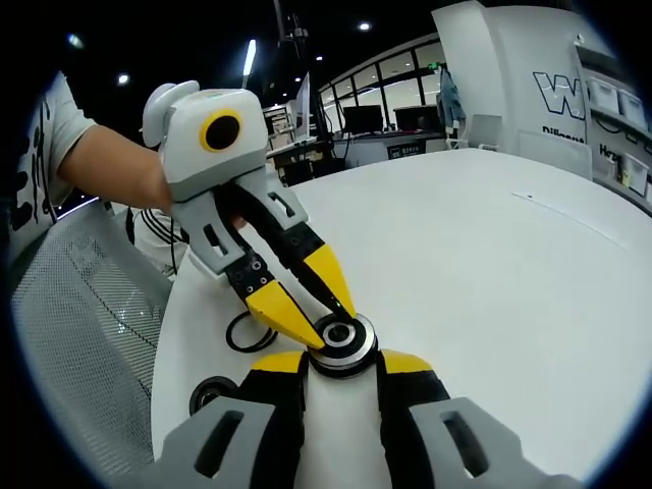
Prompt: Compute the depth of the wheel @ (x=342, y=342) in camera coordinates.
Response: ~114 mm

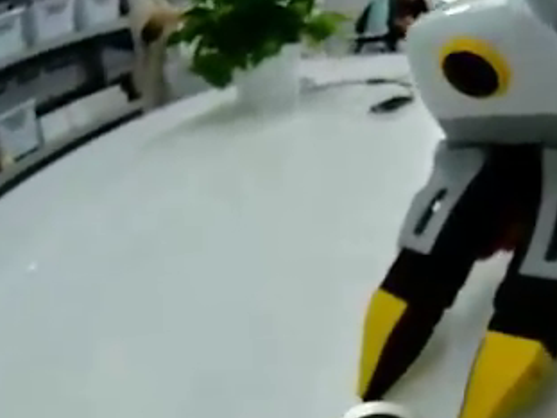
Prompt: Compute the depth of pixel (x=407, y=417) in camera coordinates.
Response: ~115 mm

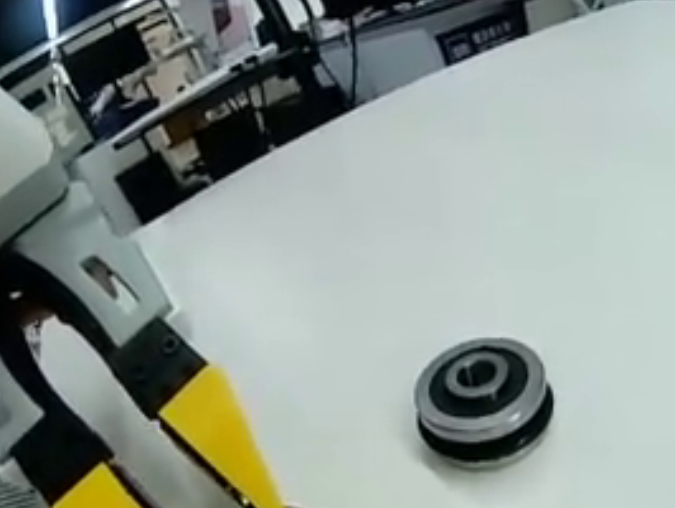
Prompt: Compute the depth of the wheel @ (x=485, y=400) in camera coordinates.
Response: ~147 mm

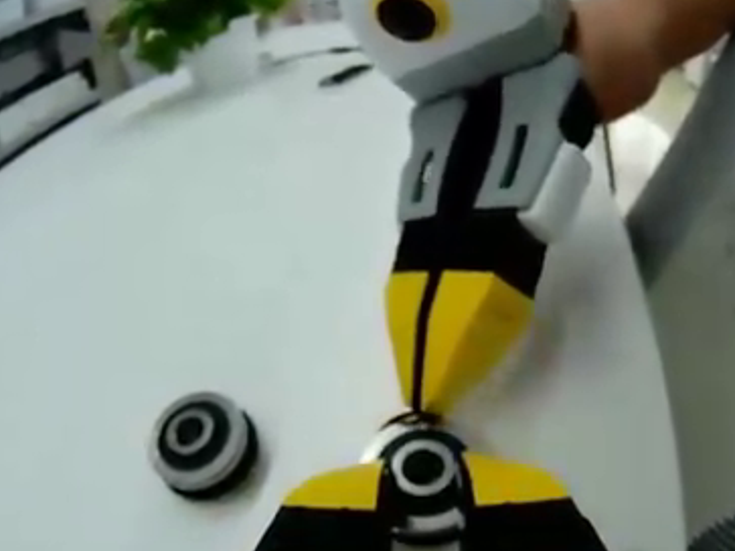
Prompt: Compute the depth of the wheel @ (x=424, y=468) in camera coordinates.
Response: ~121 mm

